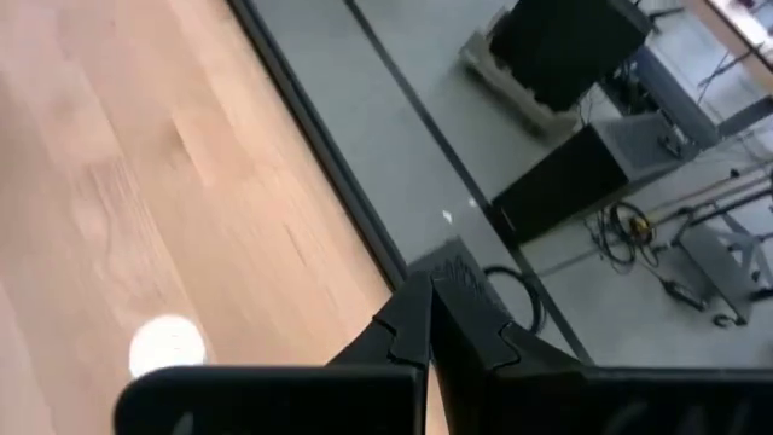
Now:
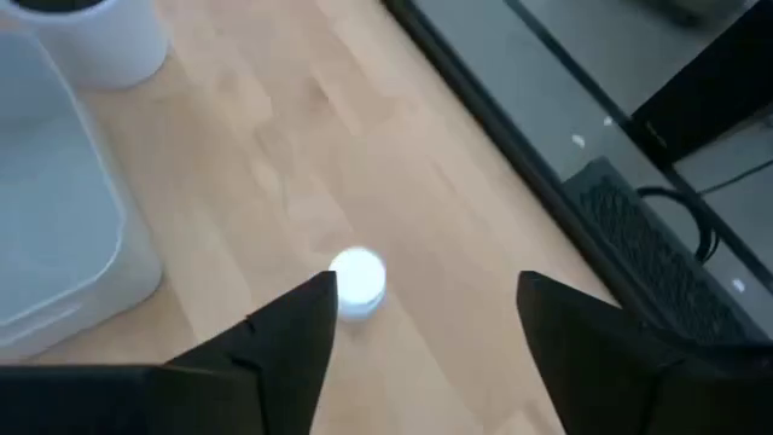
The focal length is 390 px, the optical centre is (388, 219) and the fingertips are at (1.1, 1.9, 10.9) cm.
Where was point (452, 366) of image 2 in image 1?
out of view
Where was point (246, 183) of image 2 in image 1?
[61, 223]
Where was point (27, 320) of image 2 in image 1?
out of view
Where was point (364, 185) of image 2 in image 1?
[207, 242]
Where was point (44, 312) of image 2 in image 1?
out of view
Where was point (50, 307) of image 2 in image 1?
out of view
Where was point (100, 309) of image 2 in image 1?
out of view
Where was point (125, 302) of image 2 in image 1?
out of view
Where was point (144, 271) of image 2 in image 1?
out of view
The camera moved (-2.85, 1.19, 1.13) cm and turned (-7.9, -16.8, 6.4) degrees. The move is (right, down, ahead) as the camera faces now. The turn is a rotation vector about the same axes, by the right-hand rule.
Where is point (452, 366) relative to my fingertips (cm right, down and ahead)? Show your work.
In image 1: out of view, so can't triangulate
Depth by eye ≈ 29.3 cm
Right of the camera = (x − centre x) × depth / focal length = (452 − 388) × 29.3 / 390 = 4.8 cm
Down from the camera = (y − centre y) × depth / focal length = (366 − 219) × 29.3 / 390 = 11.0 cm
Offset = (right, down, depth) − fingertips = (4.8, 11.0, 29.3) − (1.1, 1.9, 10.9) = (3.7, 9.1, 18.4) cm
Between the fingers? no
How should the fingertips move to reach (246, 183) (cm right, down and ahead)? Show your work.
In image 1: (61, 223)
Lens distortion: small, but the shift is too small to rely on once the turn is undone
Depth by eye ≈ 32.3 cm
Right of the camera = (x − centre x) × depth / focal length = (246 − 388) × 32.3 / 390 = -11.8 cm
Down from the camera = (y − centre y) × depth / focal length = (183 − 219) × 32.3 / 390 = -3.0 cm
Offset = (right, down, depth) − fingertips = (-11.8, -3.0, 32.3) − (1.1, 1.9, 10.9) = (-12.9, -4.9, 21.4) cm
Between the fingers? no
